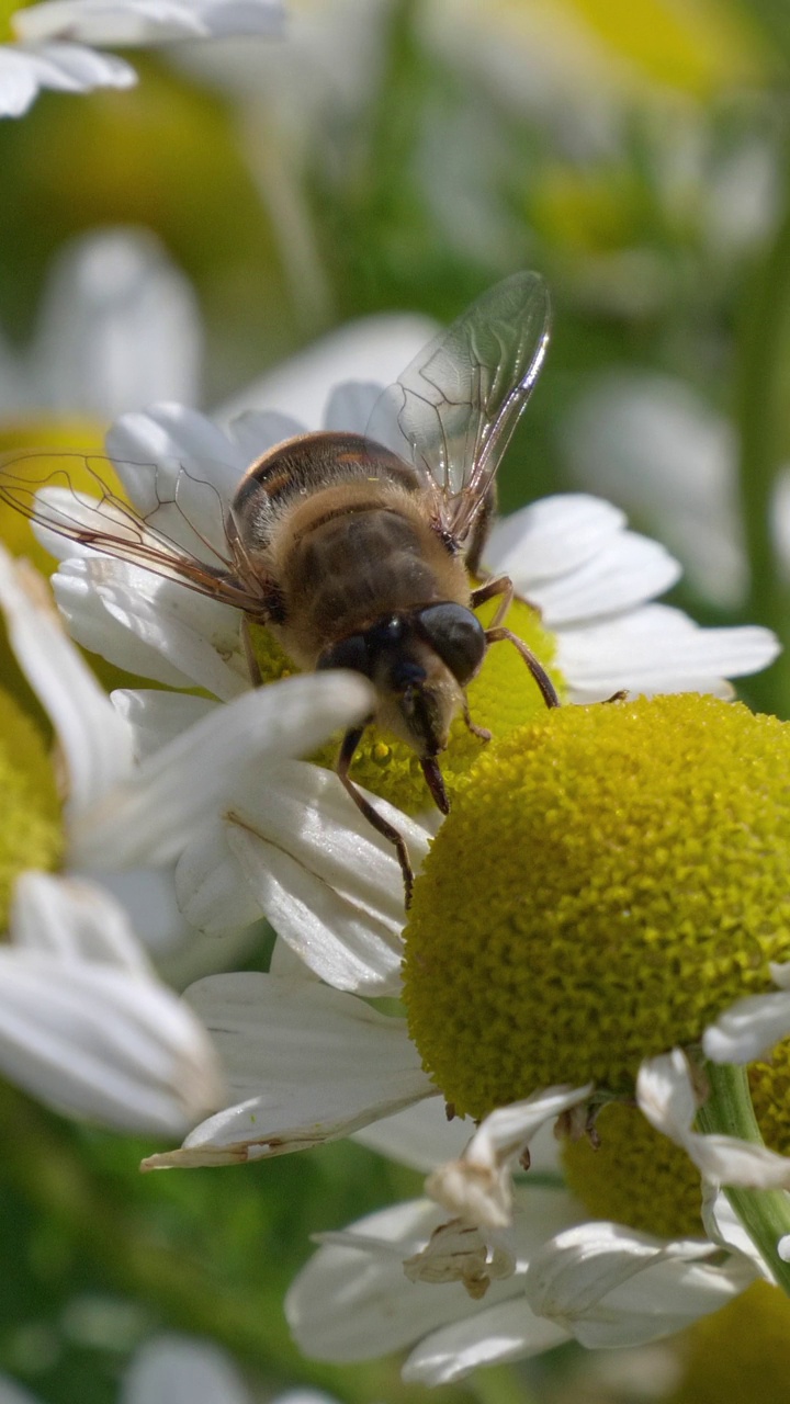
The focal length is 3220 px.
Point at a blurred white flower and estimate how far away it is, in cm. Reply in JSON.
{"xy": [480, 1290], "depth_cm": 8.9}
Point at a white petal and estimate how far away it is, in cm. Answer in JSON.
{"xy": [214, 768], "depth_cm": 8.2}
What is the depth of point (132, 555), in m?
0.101
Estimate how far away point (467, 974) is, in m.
0.090
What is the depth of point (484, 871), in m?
0.091
